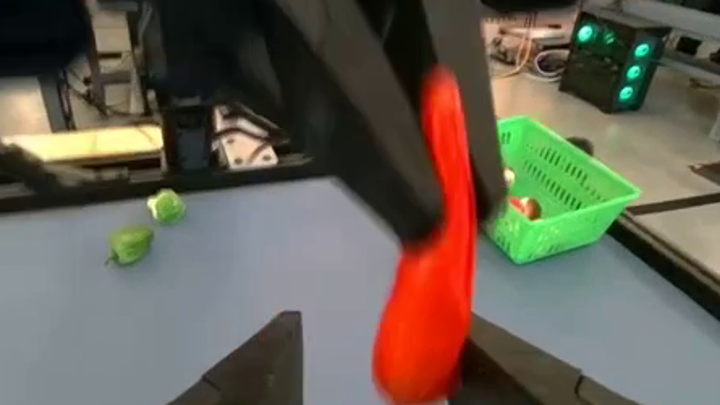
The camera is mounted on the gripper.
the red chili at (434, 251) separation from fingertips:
3.5 centimetres
